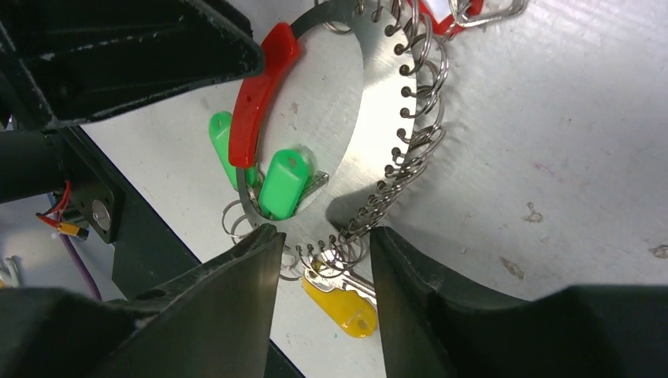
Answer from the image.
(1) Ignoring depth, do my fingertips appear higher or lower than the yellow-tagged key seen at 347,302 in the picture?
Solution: higher
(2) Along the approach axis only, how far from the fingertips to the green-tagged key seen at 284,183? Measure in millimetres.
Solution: 34 millimetres
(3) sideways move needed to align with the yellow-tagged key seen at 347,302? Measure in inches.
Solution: 0.5 inches right
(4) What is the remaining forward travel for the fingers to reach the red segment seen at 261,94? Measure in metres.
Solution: 0.066 metres
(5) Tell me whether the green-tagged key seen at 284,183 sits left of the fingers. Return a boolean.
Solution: true
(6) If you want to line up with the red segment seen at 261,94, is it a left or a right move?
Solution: left
